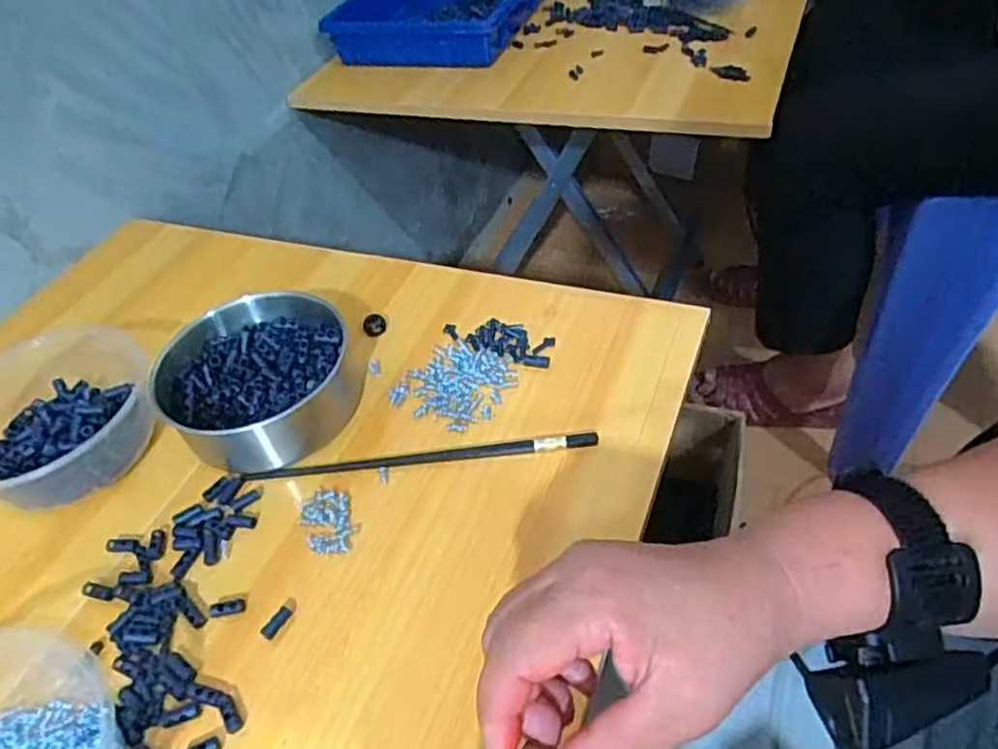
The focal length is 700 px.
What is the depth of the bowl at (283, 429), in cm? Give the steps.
Endpoints: (150, 381), (364, 381)
Physical size: about 14.7 cm
Size in pixels = 364 - 150 = 214 px
Depth = focal length * physical size / size in pixels = 700 * 14.7 / 214 = 48.1 cm
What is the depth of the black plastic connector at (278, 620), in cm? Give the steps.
Endpoints: (295, 602), (263, 638)
Physical size: about 2.6 cm
Size in pixels = sqrt((295 - 263)^2 + (638 - 602)^2) = 48 px
Depth = focal length * physical size / size in pixels = 700 * 2.6 / 48 = 37.9 cm
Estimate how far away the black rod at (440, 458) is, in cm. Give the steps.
Endpoints: (247, 480), (598, 437)
Physical size: about 22.9 cm
Size in pixels = sqrt((598 - 247)^2 + (480 - 437)^2) = 354 px
Depth = focal length * physical size / size in pixels = 700 * 22.9 / 354 = 45.3 cm
